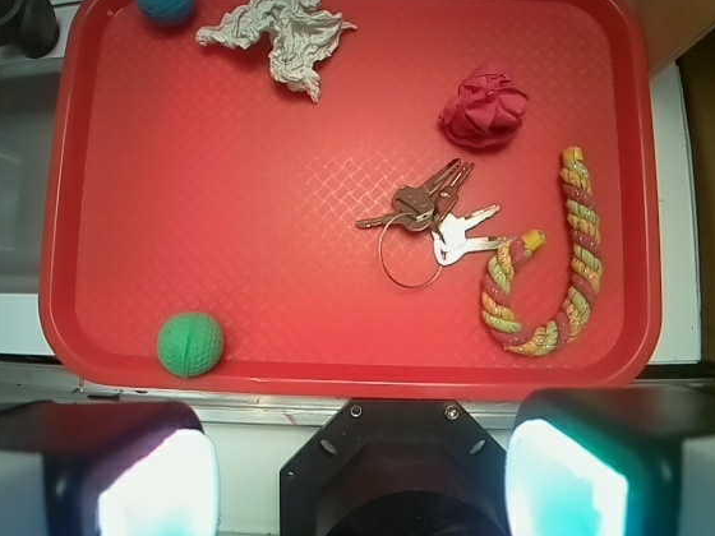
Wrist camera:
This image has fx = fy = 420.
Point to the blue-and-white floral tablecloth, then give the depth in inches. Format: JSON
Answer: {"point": null, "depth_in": null}
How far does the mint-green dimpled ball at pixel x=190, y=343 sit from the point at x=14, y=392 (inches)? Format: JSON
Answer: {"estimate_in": 6.2}
